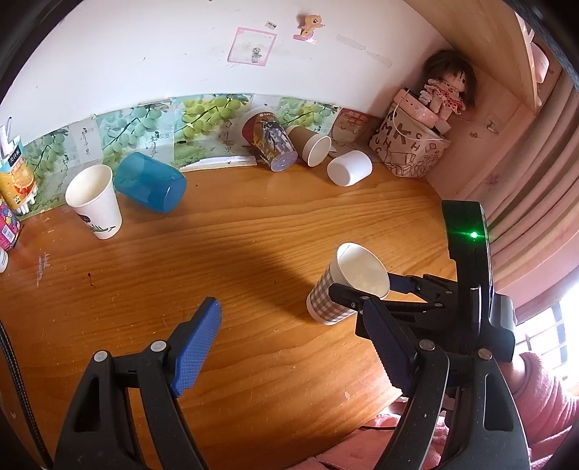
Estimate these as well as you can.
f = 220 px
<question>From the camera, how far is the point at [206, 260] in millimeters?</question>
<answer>263mm</answer>
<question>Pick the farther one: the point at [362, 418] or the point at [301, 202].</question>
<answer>the point at [301, 202]</answer>
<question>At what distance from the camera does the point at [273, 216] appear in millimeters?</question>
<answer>333mm</answer>
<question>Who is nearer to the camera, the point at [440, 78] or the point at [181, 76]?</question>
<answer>the point at [181, 76]</answer>
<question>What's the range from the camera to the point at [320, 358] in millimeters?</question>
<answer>237mm</answer>
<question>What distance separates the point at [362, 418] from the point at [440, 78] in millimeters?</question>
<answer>744mm</answer>
